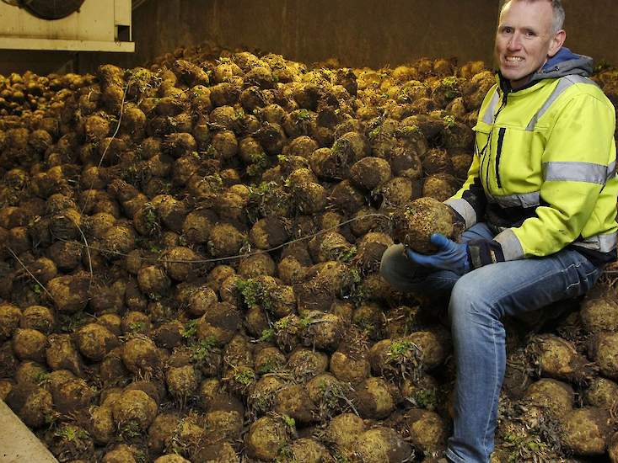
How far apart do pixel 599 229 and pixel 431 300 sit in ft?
2.82

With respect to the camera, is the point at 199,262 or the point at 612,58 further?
the point at 612,58

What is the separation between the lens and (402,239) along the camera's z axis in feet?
9.56

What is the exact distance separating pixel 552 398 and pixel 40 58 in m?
9.18

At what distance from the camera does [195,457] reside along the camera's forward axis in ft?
10.0

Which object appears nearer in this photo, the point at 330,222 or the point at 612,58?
the point at 330,222

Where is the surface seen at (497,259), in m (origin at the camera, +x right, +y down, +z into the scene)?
(0.77, 0.12, 2.83)

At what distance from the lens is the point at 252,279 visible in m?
3.78

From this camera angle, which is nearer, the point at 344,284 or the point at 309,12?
the point at 344,284

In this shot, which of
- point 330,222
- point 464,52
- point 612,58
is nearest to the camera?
point 330,222

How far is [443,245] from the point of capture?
2787mm

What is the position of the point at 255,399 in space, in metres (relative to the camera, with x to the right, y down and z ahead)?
(-0.25, 0.79, 3.20)

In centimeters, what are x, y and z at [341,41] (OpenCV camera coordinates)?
(36, -209, 754)

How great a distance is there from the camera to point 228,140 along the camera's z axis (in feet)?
15.4

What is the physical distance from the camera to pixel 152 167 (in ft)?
15.6

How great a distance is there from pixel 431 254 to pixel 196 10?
7573mm

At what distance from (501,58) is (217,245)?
1.95 metres

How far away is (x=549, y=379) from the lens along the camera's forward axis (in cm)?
308

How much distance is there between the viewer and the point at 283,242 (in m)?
4.04

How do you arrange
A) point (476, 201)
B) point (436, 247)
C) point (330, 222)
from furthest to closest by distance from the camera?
1. point (330, 222)
2. point (476, 201)
3. point (436, 247)

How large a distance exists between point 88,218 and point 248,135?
4.05 feet

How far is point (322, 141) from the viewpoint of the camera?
4568mm

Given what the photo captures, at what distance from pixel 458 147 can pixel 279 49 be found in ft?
15.2
